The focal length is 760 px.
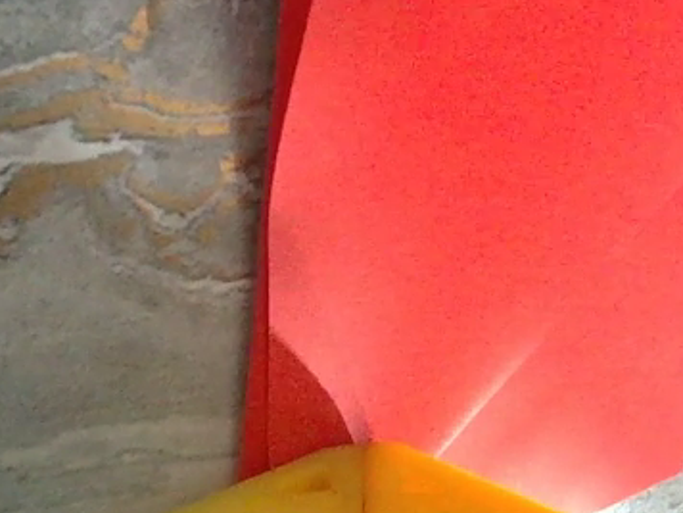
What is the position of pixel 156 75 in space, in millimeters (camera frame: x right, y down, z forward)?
(-16, -15, 63)

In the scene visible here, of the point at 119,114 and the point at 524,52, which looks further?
the point at 524,52

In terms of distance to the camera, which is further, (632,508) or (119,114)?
(632,508)

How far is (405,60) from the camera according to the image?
0.076 metres

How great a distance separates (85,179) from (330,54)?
26 mm

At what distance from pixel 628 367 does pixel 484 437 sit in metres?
0.029

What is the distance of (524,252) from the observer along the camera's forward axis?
9.6 cm

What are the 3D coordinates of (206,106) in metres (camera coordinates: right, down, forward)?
(-0.012, -0.013, 0.066)

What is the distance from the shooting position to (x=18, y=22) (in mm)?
55

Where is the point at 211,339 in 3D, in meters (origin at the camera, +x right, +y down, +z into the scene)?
(-0.013, 0.008, 0.076)

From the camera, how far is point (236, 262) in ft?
0.243

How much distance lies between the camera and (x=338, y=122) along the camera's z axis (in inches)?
2.93

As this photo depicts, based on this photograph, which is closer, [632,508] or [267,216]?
[267,216]

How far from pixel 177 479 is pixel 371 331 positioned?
26 millimetres

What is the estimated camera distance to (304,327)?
0.081 meters

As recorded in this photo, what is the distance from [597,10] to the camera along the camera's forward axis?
0.279 feet

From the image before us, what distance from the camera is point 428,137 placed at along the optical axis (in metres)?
0.081

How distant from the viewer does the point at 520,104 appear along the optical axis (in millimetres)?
85

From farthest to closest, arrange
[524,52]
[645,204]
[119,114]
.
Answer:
[645,204] → [524,52] → [119,114]

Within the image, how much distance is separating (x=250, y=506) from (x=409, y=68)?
46 millimetres

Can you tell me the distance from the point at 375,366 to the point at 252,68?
0.128 feet

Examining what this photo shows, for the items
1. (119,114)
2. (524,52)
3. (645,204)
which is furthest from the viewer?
(645,204)
